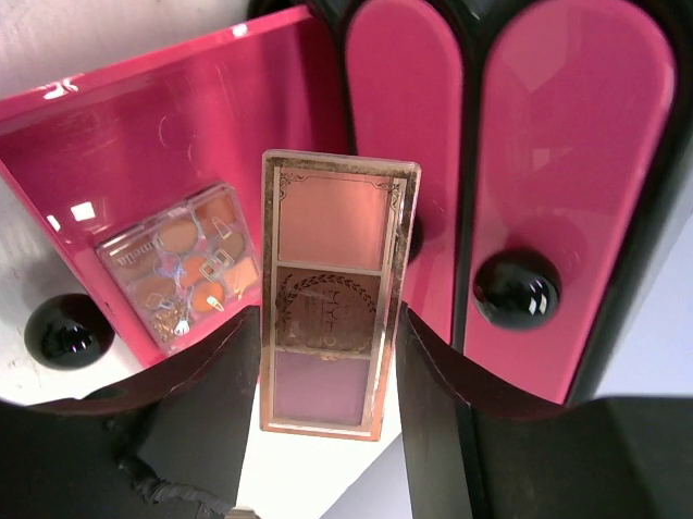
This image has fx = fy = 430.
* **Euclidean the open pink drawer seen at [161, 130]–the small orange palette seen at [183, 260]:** 2.4 in
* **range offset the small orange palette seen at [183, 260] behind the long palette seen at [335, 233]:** 2.8 in
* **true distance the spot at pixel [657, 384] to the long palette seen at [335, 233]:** 16.9 in
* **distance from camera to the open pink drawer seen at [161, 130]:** 7.2 in
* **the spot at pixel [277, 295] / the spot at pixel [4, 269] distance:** 4.4 in
